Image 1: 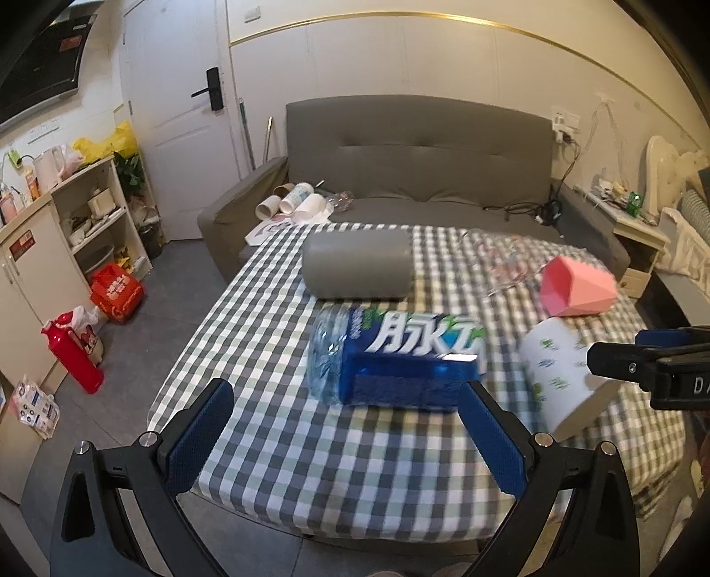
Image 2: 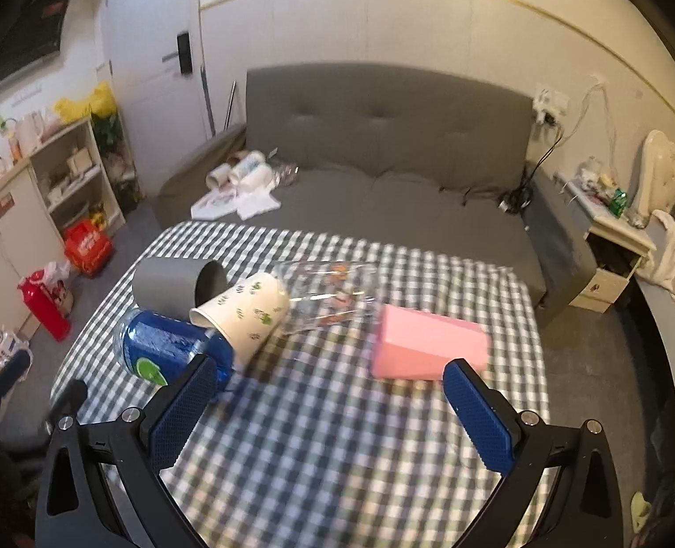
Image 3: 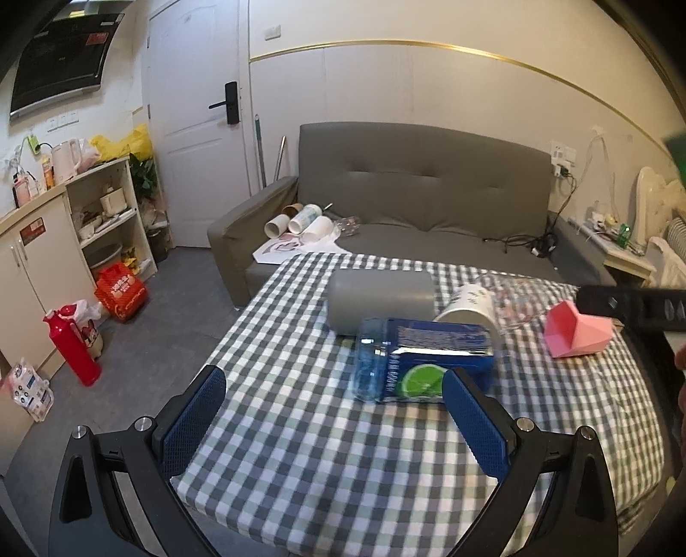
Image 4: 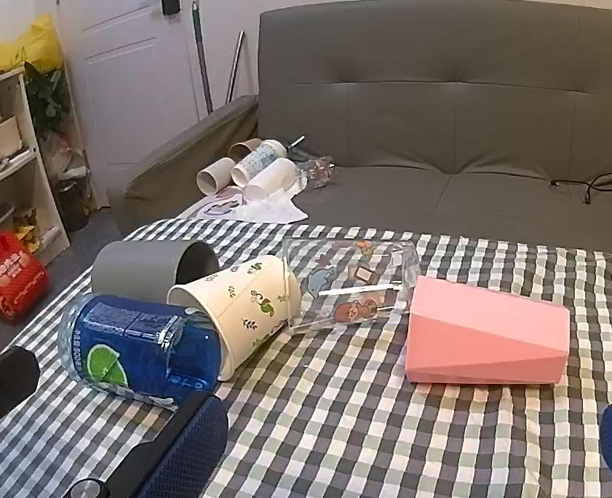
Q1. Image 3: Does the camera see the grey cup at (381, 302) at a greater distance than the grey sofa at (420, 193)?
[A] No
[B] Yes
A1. A

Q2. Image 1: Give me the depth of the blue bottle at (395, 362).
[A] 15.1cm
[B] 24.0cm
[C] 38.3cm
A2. A

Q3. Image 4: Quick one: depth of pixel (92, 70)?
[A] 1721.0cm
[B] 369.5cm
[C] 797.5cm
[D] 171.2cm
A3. D

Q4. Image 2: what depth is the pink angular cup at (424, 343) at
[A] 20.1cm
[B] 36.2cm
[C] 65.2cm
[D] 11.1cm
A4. A

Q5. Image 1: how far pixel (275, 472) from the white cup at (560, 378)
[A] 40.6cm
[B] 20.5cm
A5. B

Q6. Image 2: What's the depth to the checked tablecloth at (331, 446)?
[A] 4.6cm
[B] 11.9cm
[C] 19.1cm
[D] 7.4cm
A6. C

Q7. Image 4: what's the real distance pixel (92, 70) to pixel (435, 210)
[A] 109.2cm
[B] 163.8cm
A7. B

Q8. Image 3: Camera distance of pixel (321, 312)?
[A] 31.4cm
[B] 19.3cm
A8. A

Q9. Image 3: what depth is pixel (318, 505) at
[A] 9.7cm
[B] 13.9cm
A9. B

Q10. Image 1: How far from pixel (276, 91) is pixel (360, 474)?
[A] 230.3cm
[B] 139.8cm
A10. B

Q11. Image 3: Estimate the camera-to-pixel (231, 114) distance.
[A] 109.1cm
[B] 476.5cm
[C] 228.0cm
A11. A

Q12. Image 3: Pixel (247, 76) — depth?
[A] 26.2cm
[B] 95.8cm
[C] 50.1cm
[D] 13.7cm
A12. B

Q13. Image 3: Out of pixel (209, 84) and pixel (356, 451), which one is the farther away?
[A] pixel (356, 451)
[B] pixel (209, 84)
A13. B

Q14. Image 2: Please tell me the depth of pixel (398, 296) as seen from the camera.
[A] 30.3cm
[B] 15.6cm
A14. A

